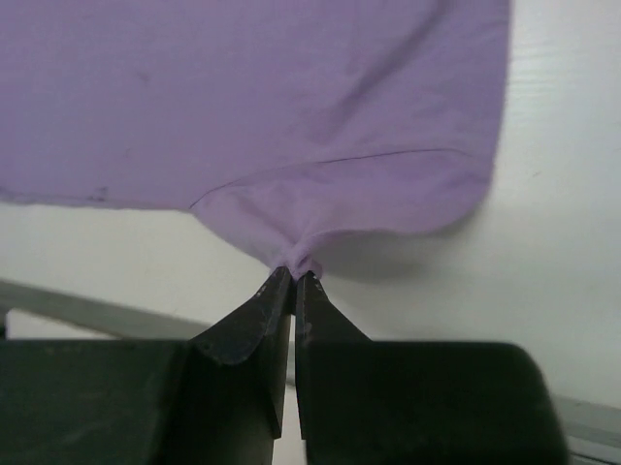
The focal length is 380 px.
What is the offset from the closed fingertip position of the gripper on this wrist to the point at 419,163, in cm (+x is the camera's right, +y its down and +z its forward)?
(7.1, -6.1, 7.5)

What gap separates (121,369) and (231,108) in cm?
26.5

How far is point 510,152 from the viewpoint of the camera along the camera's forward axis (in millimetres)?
224

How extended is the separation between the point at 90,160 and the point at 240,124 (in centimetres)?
15.6

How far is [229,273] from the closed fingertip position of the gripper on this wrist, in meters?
0.164

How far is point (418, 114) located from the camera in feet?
0.738

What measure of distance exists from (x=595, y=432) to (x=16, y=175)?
511 mm

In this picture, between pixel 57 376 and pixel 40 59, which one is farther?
pixel 40 59

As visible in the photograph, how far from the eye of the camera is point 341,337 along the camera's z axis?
0.271 feet

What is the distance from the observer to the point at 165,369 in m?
0.034

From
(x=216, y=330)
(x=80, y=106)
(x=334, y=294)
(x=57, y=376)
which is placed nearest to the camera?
(x=57, y=376)

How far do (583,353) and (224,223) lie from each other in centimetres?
24.0

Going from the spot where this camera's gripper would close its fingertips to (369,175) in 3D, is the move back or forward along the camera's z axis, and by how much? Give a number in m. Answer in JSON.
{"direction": "forward", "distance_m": 0.084}

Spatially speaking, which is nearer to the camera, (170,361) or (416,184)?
(170,361)

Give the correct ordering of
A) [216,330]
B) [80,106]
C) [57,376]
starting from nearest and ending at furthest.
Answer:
[57,376], [216,330], [80,106]

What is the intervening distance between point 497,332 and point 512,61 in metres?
0.163

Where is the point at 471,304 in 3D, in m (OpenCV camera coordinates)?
(0.101, 0.042, 0.238)

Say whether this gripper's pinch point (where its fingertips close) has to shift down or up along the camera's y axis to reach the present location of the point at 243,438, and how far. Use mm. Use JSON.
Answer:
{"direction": "down", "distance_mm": 19}

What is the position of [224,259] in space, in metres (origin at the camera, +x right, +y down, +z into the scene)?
(-0.069, 0.017, 0.303)

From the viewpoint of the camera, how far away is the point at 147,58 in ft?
0.994

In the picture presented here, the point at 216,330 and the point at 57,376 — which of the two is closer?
the point at 57,376

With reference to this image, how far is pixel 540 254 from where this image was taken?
0.731ft

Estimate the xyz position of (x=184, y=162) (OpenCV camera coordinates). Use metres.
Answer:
(-0.097, -0.058, 0.290)

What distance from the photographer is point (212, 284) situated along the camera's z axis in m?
0.310

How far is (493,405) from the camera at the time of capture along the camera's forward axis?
0.032 m

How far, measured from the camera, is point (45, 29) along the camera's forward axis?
34.0 centimetres

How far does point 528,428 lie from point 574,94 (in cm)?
24.1
